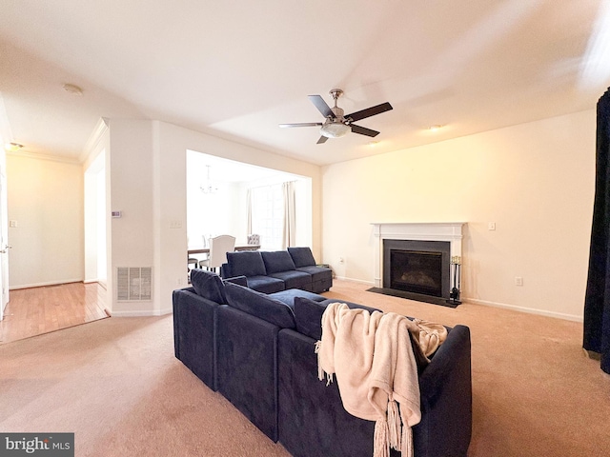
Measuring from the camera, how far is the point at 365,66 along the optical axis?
2.44 m

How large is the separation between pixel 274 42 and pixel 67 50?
1804 millimetres

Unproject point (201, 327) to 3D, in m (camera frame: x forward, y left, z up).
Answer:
(2.12, 0.86, -0.83)

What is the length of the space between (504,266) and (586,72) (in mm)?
2668

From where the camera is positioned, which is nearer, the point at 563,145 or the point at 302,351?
the point at 302,351

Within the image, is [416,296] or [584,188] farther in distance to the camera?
[416,296]

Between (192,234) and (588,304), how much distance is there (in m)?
8.54

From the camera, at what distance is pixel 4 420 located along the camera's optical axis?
1.72 metres

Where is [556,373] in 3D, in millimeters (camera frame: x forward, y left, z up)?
(2273, -2227, -1289)

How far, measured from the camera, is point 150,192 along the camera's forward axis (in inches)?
152

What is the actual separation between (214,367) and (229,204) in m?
7.49

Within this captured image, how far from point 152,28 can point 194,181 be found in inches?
254

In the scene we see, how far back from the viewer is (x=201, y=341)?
2.13 meters

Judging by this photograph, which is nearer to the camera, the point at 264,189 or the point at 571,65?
the point at 571,65

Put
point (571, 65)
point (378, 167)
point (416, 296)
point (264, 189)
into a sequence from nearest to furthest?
point (571, 65)
point (416, 296)
point (378, 167)
point (264, 189)

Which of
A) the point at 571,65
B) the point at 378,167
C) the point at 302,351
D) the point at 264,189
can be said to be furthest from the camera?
the point at 264,189

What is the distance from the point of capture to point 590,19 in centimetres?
189

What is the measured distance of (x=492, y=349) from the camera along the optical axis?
2.71 m

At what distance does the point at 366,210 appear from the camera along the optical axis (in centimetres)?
576

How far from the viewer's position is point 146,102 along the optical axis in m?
3.19

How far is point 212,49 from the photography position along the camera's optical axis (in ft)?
7.27

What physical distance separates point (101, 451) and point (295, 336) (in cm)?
133

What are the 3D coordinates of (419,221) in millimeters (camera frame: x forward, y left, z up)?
(4953, -2219, 138)
